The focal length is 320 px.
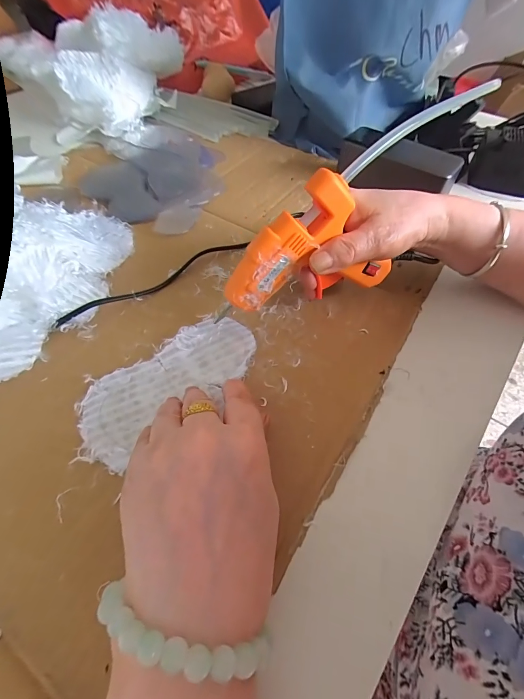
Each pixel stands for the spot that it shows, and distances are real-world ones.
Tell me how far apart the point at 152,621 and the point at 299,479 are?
0.363 feet

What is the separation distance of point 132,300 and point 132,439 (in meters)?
0.13

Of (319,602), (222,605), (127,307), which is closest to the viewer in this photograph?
(222,605)

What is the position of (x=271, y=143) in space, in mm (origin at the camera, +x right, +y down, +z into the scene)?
(14, -308, 484)

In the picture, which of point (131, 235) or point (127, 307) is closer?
point (127, 307)

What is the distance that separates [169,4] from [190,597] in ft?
2.94

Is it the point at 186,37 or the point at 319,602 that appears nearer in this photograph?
the point at 319,602

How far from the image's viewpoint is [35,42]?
60.8 cm

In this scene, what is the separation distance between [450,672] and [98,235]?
15.91 inches

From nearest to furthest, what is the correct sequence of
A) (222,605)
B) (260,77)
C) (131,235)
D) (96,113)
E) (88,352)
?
(222,605) → (88,352) → (131,235) → (96,113) → (260,77)

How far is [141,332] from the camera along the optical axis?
0.905 feet

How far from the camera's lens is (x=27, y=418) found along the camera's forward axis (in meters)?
0.23

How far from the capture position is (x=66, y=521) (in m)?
0.19

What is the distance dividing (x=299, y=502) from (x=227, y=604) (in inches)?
3.32

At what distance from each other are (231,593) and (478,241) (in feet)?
0.96

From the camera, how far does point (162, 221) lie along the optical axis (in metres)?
0.36

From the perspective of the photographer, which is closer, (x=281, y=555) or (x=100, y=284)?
(x=281, y=555)

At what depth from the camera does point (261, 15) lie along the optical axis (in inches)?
28.71

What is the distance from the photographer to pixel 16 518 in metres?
0.20

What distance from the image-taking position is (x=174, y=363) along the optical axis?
257mm

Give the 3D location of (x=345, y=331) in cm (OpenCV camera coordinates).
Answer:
(7.2, -1.6, 28.0)

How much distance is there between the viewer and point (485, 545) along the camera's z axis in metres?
0.17

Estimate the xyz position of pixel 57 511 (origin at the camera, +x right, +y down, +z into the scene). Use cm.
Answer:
(-12.3, 9.8, 19.6)
